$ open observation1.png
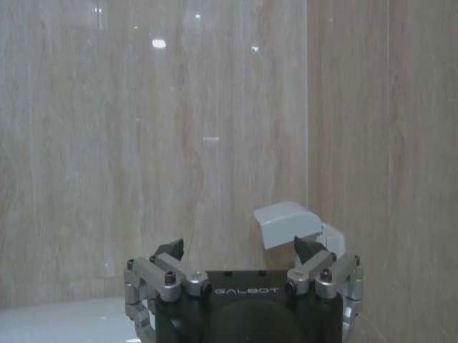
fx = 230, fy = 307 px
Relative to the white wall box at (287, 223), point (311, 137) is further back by 122 mm.
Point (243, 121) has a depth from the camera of 502 mm.
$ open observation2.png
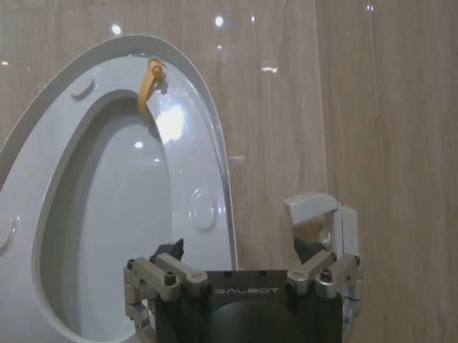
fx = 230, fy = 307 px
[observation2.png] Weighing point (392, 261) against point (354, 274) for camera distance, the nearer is point (354, 274).
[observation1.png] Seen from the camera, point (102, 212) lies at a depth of 510 mm.
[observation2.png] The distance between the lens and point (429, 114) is 305 mm.
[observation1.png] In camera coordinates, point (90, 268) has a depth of 510 mm.
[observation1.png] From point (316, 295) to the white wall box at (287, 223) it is 268 mm.
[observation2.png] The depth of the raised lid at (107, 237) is 392 mm.
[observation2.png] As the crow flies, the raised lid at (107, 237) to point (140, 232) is 58 mm.
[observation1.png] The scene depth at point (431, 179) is 232 mm.
